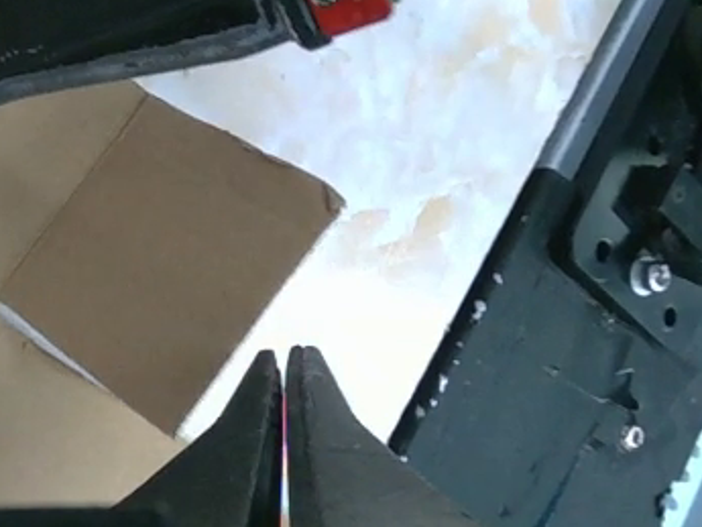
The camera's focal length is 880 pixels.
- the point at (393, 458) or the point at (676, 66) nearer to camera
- The point at (393, 458) is nearer the lens.
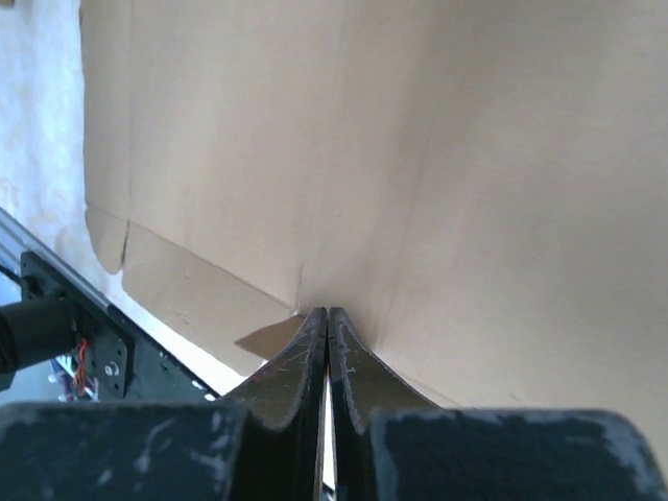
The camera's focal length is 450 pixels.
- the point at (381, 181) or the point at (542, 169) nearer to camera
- The point at (542, 169) is nearer the lens.
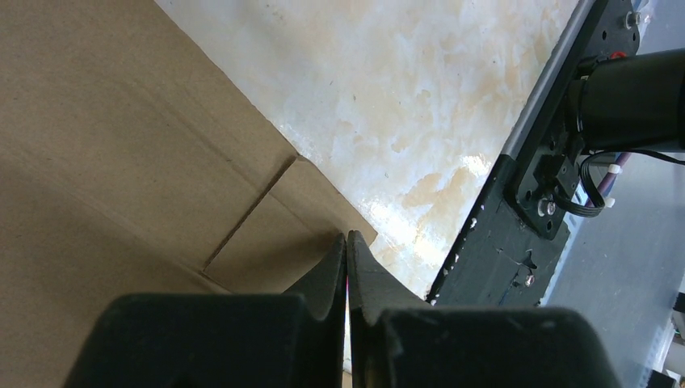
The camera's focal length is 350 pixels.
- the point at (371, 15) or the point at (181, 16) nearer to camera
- The point at (181, 16) is nearer the lens.
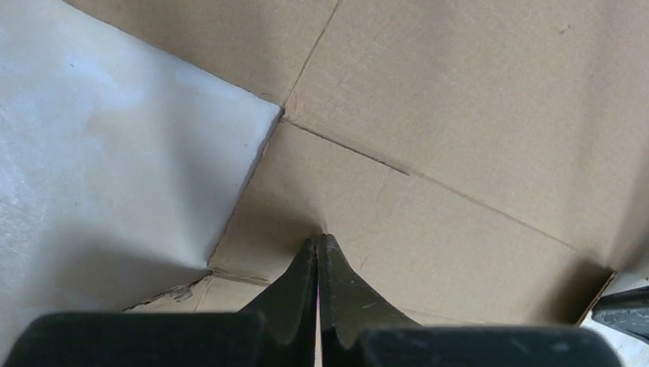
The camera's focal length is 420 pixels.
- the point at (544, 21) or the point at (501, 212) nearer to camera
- The point at (544, 21) is nearer the lens.
